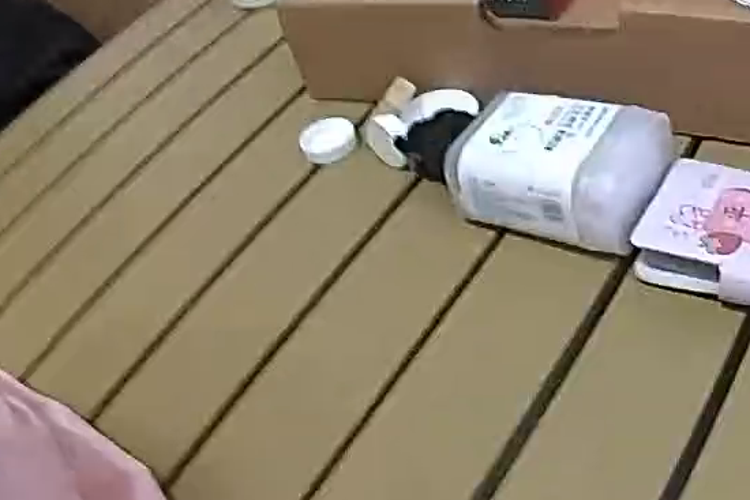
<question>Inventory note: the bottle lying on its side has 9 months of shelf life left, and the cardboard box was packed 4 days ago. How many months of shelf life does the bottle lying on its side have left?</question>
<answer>The bottle has 9 months of shelf life left.</answer>
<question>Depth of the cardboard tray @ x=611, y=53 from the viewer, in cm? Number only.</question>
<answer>37.3</answer>
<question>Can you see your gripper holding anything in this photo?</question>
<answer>No, I can't see my gripper holding anything here.</answer>
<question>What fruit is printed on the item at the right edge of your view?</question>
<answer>It has a strawberry printed on it.</answer>
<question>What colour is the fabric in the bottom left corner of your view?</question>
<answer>The fabric there is pink.</answer>
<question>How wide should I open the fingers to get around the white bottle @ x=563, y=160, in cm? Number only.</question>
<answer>8.6</answer>
